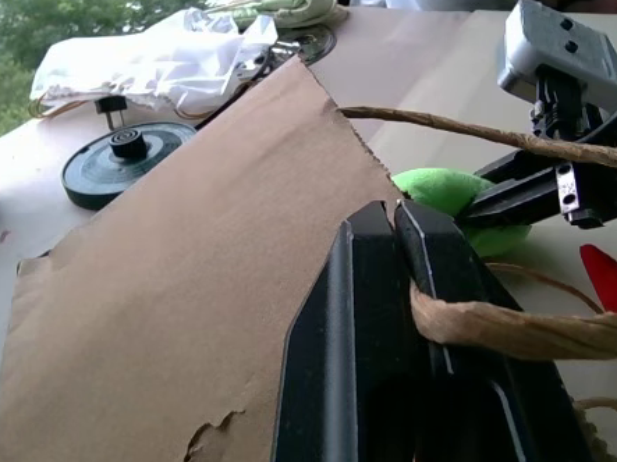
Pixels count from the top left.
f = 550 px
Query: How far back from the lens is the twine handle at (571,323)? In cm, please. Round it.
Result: 6 cm.
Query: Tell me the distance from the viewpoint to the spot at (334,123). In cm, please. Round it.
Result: 15 cm.
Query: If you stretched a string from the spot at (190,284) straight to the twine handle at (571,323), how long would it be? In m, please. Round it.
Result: 0.10 m.
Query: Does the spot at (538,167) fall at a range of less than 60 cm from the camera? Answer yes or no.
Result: Yes.
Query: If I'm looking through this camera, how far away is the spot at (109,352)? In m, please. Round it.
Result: 0.15 m.
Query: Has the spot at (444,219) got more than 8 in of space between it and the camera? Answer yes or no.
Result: No.
